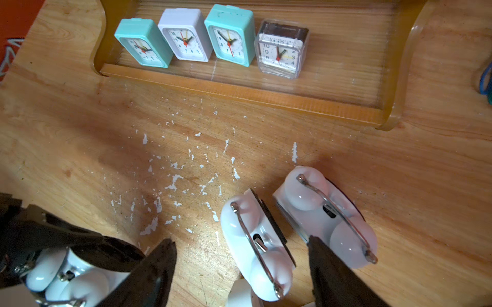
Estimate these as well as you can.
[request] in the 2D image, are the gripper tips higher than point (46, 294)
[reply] yes
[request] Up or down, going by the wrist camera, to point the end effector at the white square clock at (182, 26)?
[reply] up
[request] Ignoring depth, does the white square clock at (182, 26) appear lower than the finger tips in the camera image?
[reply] no
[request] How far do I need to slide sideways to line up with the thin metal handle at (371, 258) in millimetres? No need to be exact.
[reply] 92 millimetres to the right
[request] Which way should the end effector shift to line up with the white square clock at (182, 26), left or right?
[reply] left
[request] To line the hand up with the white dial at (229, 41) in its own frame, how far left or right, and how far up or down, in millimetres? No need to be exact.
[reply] 17 millimetres to the left, then 107 millimetres up
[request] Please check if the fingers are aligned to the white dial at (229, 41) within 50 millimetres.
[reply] no
